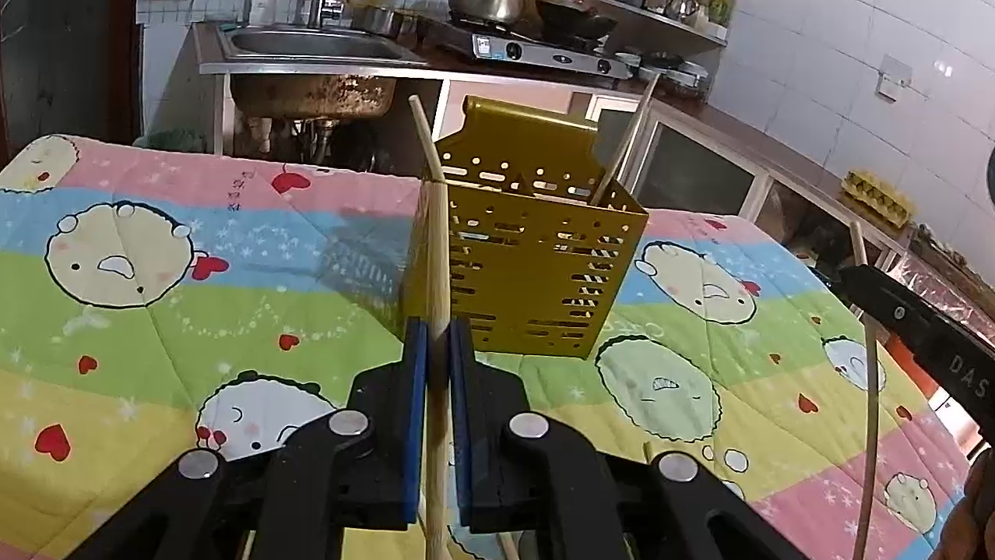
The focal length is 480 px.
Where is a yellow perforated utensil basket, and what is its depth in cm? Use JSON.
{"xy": [538, 260], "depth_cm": 31.5}
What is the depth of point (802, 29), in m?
1.50
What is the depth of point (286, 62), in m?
0.98
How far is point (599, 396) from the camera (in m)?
0.32
